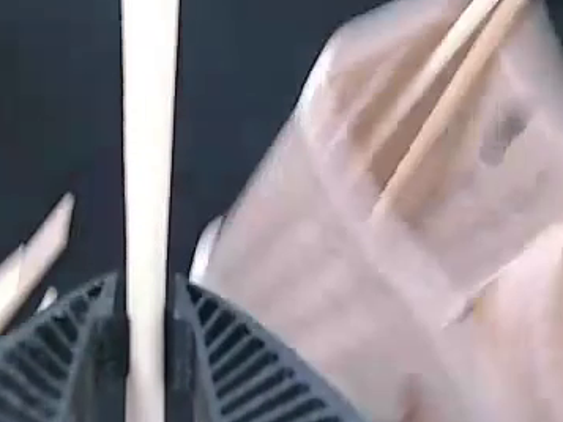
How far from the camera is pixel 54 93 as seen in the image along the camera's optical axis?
319mm

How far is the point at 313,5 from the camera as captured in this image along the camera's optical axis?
0.370 metres

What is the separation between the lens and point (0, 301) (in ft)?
0.949

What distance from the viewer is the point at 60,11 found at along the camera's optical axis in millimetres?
331

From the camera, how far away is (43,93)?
318 mm

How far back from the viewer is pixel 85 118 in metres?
0.321

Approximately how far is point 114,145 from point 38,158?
0.035 m

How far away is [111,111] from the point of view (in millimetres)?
325

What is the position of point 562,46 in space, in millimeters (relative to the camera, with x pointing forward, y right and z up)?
(407, 149, 89)

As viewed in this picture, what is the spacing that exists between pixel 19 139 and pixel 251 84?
0.114 metres

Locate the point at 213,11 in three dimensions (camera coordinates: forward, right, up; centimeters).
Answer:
(35.3, -3.3, 10.0)

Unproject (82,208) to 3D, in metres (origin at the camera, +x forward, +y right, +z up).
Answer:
(0.309, -0.088, 0.001)

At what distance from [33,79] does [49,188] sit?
0.175 ft

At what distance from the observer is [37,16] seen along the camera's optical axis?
327mm

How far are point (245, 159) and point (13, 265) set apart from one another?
11.6 centimetres

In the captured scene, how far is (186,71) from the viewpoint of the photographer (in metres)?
0.341
